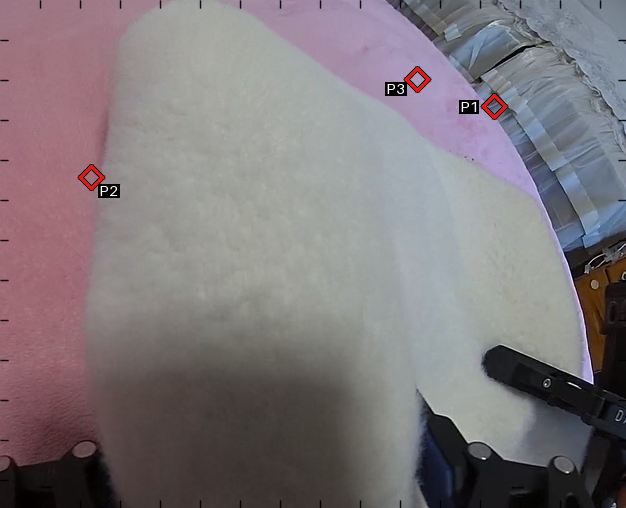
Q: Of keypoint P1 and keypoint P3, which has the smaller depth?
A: keypoint P3
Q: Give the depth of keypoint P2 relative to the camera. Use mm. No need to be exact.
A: 140 mm or so.
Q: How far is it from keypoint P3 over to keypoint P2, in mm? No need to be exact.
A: Close to 454 mm.
